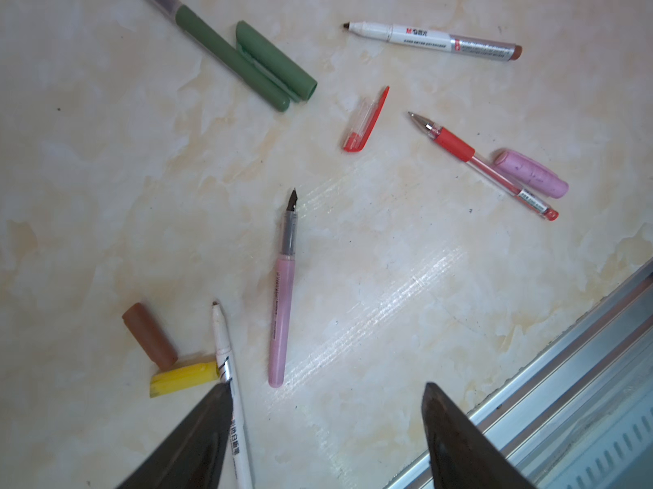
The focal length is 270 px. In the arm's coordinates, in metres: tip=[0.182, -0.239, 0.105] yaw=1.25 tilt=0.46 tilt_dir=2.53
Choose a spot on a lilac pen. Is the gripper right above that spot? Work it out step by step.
Lilac pen: pixel (284, 276)
Spot straight below the gripper: (304, 312)
Gap right in the picture ≈ -0.013 m
Gap up in the picture ≈ 0.026 m
Picture right, in the arm's axes = (cos(yaw), sin(yaw)) = (cos(1.25), sin(1.25)) = (0.315, 0.949)
Picture up, in the arm's axes = (-sin(yaw), cos(yaw)) = (-0.949, 0.315)
Move = gap right × picture right + gap up × picture up = -0.013 × (0.315, 0.949) + 0.026 × (-0.949, 0.315) = (-0.029, -0.004) m
Target = tip + move = (0.182, -0.239) + (-0.029, -0.004) = (0.153, -0.243) m
Distance to move = √((-0.029)² + (-0.004)²) = 0.029 m
Lined up (within 0.02 m)? 0.029 ≥ 0.02, so no
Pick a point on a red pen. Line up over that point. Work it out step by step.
Red pen: pixel (439, 135)
Spot straight below the gripper: (304, 312)
Gap right in the picture ≈ 0.096 m
Gap up in the picture ≈ 0.117 m
Picture right, in the arm's axes = (cos(yaw), sin(yaw)) = (cos(1.25), sin(1.25)) = (0.315, 0.949)
Picture up, in the arm's axes = (-sin(yaw), cos(yaw)) = (-0.949, 0.315)
Move = gap right × picture right + gap up × picture up = 0.096 × (0.315, 0.949) + 0.117 × (-0.949, 0.315) = (-0.081, 0.128) m
Target = tip + move = (0.182, -0.239) + (-0.081, 0.128) = (0.101, -0.111) m
Distance to move = √((-0.081)² + 0.128²) = 0.151 m
Lined up already (within 0.02 m)? 0.151 ≥ 0.02, so no
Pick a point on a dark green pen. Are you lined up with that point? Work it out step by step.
Dark green pen: pixel (208, 38)
Spot straight below the gripper: (304, 312)
Gap right in the picture ≈ -0.058 m
Gap up in the picture ≈ 0.164 m
Picture right, in the arm's axes = (cos(yaw), sin(yaw)) = (cos(1.25), sin(1.25)) = (0.315, 0.949)
Picture up, in the arm's axes = (-sin(yaw), cos(yaw)) = (-0.949, 0.315)
Move = gap right × picture right + gap up × picture up = -0.058 × (0.315, 0.949) + 0.164 × (-0.949, 0.315) = (-0.174, -0.003) m
Target = tip + move = (0.182, -0.239) + (-0.174, -0.003) = (0.008, -0.242) m
Distance to move = √((-0.174)² + (-0.003)²) = 0.174 m
Lined up (within 0.02 m)? 0.174 ≥ 0.02, so no
